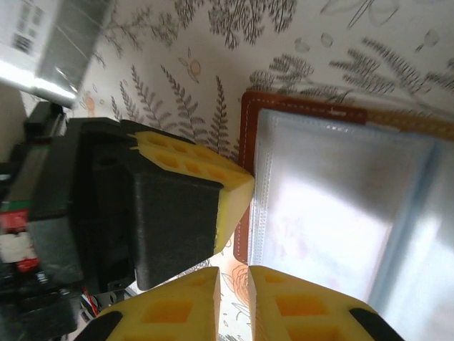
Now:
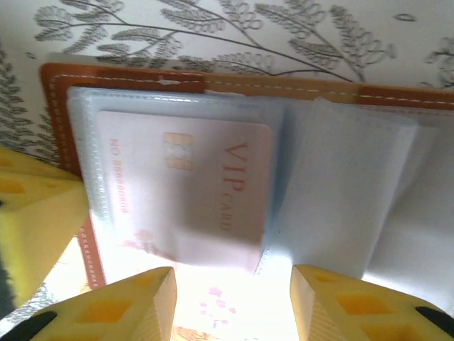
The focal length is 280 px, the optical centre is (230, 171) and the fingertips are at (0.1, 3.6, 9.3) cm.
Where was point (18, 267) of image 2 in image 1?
[221, 227]
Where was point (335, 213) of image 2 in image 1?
out of view
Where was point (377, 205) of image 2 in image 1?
out of view
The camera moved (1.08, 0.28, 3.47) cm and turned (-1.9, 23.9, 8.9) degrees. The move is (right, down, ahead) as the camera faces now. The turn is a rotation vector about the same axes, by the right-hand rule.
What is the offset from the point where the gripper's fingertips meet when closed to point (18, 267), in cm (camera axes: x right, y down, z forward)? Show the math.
Match in image 1: (221, 227)
Lens distortion: small
With the camera's turn undone = (221, 227) rotated by (1.9, -23.9, -8.9) degrees = (106, 233)
Disparity in x = 106 - 18 = 88 px
Pixels from centre = 106 - 230 = -124 px
Depth = (focal length × move right - pixels from centre × move ahead) / disparity = (280 × 1.08 - (-124) × 3.47) / 88 = (302.4 - (-430.28)) / 88 = 732.68 / 88 = 8.3 cm
Right of the camera = (x - centre x) × depth / focal length = (18 - 230) × 8.3 / 280 = -6.3 cm
Down from the camera = (y - centre y) × depth / focal length = (267 - 171) × 8.3 / 280 = 2.8 cm
Offset = (right, down, depth) - fingertips = (-6.3, 2.8, 8.3) - (0.1, 3.6, 9.3) = (-6.4, -0.8, -1.0) cm
Between the fingers? no
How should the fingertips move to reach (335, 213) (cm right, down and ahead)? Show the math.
Match in image 1: out of view, so can't triangulate
Depth by eye ≈ 8.5 cm
Right of the camera = (x - centre x) × depth / focal length = (335 - 230) × 8.5 / 280 = 3.2 cm
Down from the camera = (y - centre y) × depth / focal length = (213 - 171) × 8.5 / 280 = 1.3 cm
Offset = (right, down, depth) - fingertips = (3.2, 1.3, 8.5) - (0.1, 3.6, 9.3) = (3.1, -2.3, -0.8) cm
Between the fingers? no
